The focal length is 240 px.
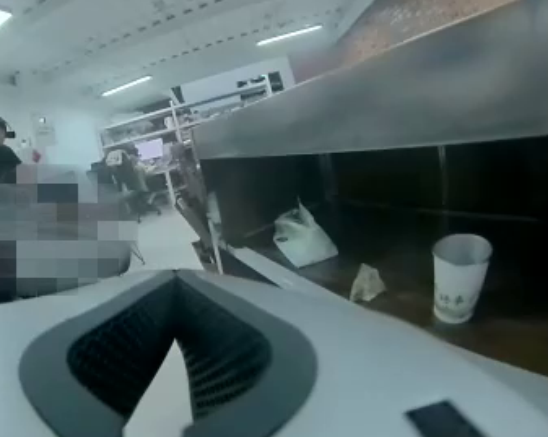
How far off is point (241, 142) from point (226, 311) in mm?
337

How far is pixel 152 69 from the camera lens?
10.311 ft

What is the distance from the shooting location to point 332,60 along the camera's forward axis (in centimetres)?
405.1

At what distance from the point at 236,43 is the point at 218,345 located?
4.329 m

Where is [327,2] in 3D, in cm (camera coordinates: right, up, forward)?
(106.5, 302.0, 288.2)

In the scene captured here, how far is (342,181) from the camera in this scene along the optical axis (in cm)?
80.4

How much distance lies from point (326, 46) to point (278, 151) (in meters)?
4.733

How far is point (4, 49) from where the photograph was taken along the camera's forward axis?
118.3 cm

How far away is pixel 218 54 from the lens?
3336mm

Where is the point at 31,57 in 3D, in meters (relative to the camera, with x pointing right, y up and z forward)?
(-3.101, 2.010, 1.673)

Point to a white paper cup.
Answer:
[461, 276]

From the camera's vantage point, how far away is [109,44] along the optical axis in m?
2.263

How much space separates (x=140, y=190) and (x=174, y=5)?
2580 millimetres

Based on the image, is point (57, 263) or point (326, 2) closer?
point (57, 263)

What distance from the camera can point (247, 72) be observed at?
364.8 centimetres

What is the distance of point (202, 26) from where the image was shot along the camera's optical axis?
2635 mm

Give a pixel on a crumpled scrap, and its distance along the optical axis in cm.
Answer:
(368, 283), 39.7 cm

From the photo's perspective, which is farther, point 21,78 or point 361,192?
point 21,78

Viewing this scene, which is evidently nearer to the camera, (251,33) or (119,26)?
(119,26)
